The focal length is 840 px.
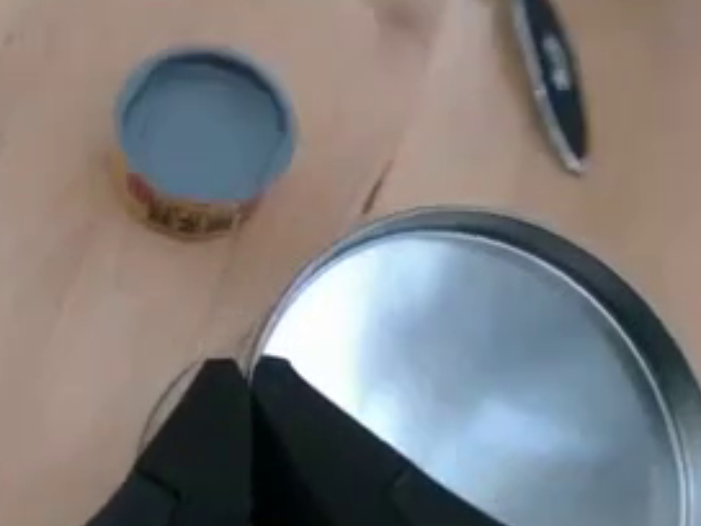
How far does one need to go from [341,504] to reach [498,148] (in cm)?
31.2

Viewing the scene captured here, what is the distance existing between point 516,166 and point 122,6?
0.176 meters

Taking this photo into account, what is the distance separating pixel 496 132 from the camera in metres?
0.370

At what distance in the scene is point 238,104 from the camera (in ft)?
0.987

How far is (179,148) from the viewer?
0.288 metres

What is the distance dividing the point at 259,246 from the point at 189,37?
0.096 meters

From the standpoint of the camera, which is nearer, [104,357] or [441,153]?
[104,357]

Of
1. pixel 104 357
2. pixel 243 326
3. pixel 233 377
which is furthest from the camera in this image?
pixel 243 326

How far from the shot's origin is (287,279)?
1.031ft

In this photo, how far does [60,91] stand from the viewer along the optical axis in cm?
31.4

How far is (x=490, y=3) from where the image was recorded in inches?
15.57

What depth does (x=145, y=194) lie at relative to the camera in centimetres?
28.4

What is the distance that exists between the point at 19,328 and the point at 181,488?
23.1cm

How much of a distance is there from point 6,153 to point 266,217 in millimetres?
102

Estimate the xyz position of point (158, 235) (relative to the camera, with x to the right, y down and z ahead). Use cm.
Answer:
(-7.1, -1.0, 30.4)

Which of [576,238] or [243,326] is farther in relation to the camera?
[576,238]

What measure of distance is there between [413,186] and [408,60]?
2.38 inches

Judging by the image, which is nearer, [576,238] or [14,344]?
[14,344]

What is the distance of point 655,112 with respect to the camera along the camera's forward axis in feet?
1.312

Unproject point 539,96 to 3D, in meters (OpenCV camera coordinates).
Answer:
(0.076, -0.069, 0.374)

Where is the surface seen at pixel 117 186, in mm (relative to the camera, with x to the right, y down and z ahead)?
(-87, -29, 305)

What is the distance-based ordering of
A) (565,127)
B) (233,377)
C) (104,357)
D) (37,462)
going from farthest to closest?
(565,127), (104,357), (37,462), (233,377)

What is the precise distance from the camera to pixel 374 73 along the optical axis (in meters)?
0.363
